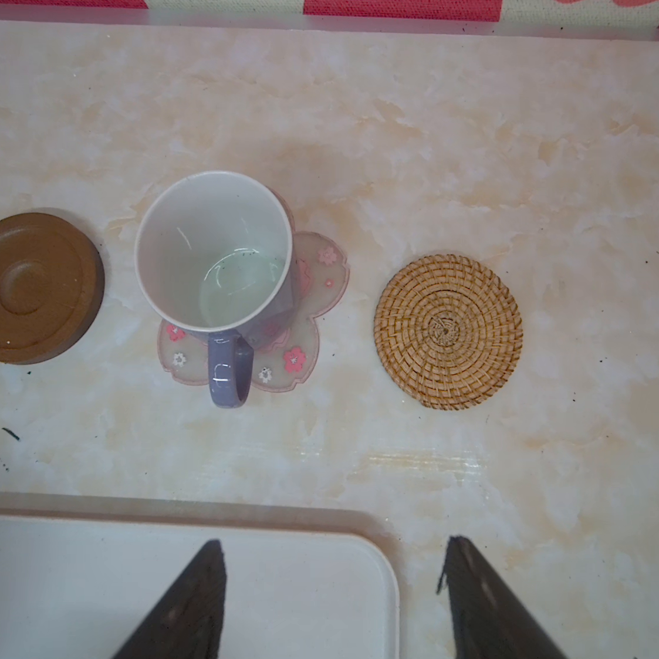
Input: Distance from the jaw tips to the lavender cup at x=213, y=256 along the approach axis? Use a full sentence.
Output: The forward distance from the fingertips along the tool axis to the lavender cup at x=213, y=256 is 22.6 centimeters.
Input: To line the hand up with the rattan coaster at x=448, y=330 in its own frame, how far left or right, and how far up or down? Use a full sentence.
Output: The in-plane displacement from the gripper axis to the rattan coaster at x=448, y=330 amounts to 8.5 centimeters right and 3.6 centimeters down.
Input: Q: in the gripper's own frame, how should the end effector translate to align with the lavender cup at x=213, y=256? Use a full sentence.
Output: The alignment correction needed for the lavender cup at x=213, y=256 in the end effector's frame is 9.0 centimeters left and 0.9 centimeters up.
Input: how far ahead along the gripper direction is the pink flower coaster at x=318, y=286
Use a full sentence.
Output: Along the tool axis, the pink flower coaster at x=318, y=286 sits beyond the tool tip by 22.7 centimeters.
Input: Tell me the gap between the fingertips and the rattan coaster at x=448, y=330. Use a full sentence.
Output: The Euclidean distance from the gripper fingertips to the rattan coaster at x=448, y=330 is 22.4 centimeters.
